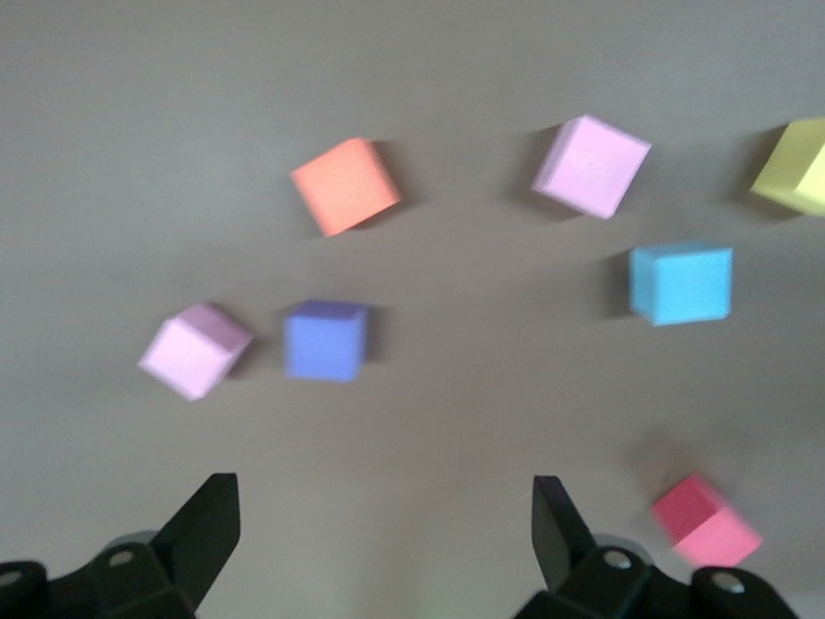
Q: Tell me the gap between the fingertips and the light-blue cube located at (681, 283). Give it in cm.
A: 36.3 cm
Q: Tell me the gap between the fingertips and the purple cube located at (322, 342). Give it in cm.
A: 30.5 cm
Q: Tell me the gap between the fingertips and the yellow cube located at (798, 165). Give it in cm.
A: 44.6 cm
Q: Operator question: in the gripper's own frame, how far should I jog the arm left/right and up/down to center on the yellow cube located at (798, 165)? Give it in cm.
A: right: 32.4 cm / up: 16.3 cm
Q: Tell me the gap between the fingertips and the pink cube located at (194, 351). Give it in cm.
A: 36.3 cm
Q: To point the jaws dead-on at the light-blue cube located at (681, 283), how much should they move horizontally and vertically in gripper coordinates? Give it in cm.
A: right: 23.6 cm / up: 6.6 cm
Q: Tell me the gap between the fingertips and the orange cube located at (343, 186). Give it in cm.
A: 30.9 cm
